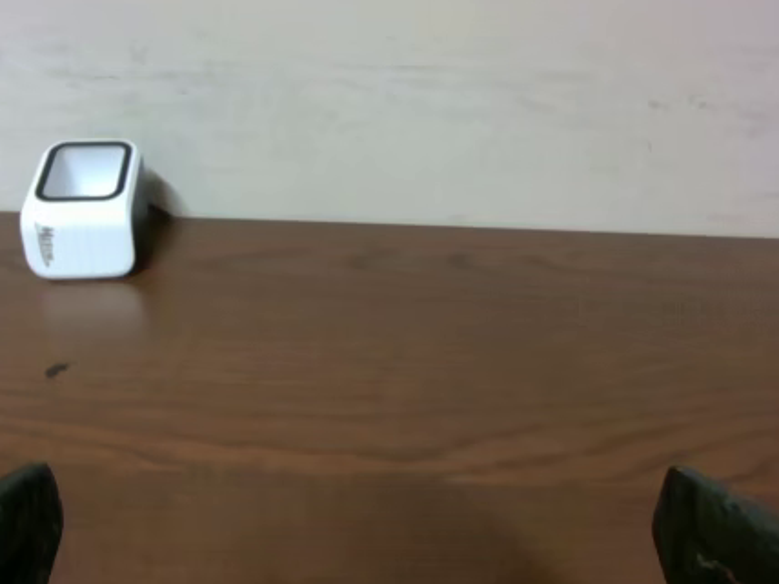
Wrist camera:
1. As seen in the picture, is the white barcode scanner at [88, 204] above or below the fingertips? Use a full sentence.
In the picture, the white barcode scanner at [88, 204] is above the fingertips.
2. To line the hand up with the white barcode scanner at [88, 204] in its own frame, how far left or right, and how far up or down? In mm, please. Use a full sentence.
Move the gripper 215 millimetres to the left and 53 millimetres down.
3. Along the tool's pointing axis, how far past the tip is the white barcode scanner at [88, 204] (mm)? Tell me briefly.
I'd say 391 millimetres.
